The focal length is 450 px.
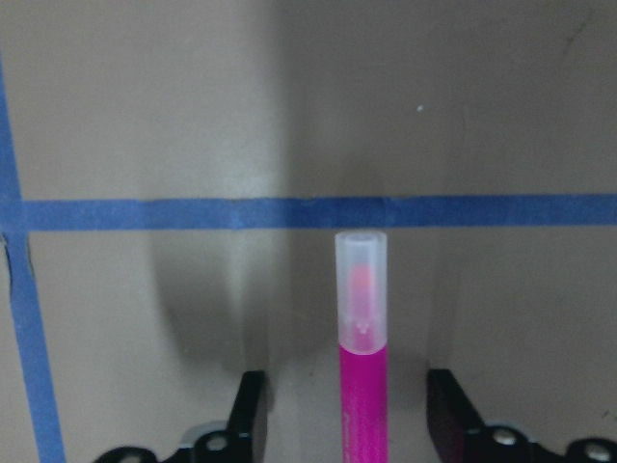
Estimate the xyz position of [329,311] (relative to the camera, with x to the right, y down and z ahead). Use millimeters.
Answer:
(6, 28, 154)

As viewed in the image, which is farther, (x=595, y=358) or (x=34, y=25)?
(x=595, y=358)

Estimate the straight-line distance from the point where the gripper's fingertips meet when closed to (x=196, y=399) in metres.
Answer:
0.055

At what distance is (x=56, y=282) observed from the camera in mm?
152

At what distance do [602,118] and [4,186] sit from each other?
0.191 meters

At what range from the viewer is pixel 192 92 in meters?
0.138

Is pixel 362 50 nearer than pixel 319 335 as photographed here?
Yes

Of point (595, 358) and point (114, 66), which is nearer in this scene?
point (114, 66)

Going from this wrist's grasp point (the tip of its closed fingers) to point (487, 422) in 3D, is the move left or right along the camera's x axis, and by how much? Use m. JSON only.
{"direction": "right", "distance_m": 0.053}

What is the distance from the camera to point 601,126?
0.139m

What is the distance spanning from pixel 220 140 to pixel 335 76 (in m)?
0.041

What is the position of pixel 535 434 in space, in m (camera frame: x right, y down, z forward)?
(0.083, 0.076, 0.166)

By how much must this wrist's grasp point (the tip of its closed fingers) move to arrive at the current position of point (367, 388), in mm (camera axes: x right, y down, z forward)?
(6, -7, -14)

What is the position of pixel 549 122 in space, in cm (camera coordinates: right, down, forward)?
(7.4, -3.4, 13.9)

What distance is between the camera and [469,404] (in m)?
0.128

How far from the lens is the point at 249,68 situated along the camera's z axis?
0.446 ft

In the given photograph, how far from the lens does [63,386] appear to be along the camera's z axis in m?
0.162

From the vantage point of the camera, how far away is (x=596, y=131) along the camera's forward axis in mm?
139

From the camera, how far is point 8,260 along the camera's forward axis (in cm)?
15.0

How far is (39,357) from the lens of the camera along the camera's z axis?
15.9 centimetres

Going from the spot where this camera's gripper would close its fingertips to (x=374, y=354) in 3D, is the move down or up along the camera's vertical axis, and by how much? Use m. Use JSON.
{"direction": "up", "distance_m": 0.018}

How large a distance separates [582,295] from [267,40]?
13.4 cm

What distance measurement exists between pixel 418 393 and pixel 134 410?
0.344ft

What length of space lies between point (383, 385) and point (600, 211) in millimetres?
91
